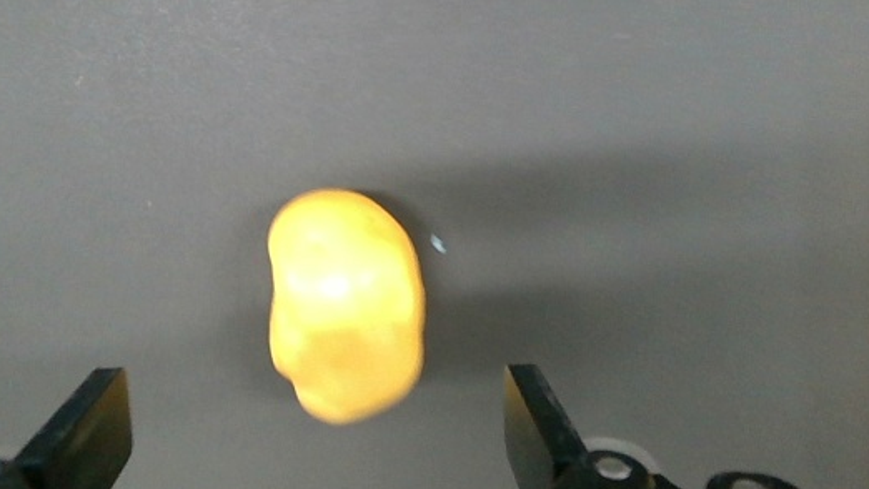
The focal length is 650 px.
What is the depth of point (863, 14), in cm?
27.0
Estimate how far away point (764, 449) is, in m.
0.295
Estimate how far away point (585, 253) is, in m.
0.286
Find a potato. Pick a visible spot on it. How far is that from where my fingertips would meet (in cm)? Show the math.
Where the fingertips would meet: pixel (319, 408), depth ≈ 16.4 cm
Potato: pixel (345, 306), depth ≈ 23.9 cm
Forward = object depth - fingertip depth = 23.9 - 16.4 = 7.5 cm
Right of the fingertips ≈ 0.5 cm
Down from the fingertips ≈ -1.0 cm
Distance = √(forward² + right² + down²) = √(7.5² + 0.5² + (-1.0)²) = 7.6 cm
